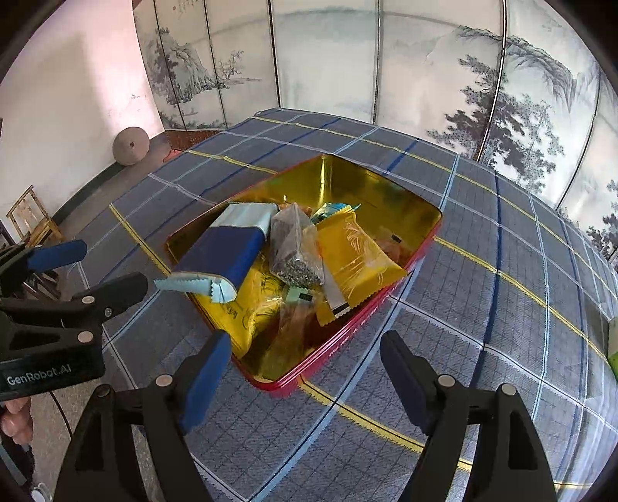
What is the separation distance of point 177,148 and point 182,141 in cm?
16.1

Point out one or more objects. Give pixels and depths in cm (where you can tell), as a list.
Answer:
- clear bag (294,247)
- navy packet (224,251): 16.4 cm
- tin (312,361): 13.7 cm
- yellow packet (355,255): 18.1 cm
- wooden chair (35,222)

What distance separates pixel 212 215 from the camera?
22.7cm

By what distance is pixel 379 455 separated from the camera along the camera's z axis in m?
0.128

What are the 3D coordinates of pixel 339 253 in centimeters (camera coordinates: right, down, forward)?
(2.8, -1.1, 18.8)

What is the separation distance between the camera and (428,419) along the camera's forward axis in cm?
5.7

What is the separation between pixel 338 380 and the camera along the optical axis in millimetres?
170

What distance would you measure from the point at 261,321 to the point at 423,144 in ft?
1.702

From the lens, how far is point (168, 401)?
0.060 m

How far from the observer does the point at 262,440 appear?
14.1 cm

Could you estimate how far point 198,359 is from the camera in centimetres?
8.2

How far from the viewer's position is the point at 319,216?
0.238 m

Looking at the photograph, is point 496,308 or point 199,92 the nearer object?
point 496,308

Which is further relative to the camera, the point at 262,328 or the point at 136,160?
the point at 136,160

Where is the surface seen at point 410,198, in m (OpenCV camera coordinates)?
(0.117, -0.076, 0.236)

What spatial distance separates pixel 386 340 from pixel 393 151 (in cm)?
42.3

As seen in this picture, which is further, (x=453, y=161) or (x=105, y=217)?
(x=453, y=161)

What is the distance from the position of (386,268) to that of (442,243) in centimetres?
14.3
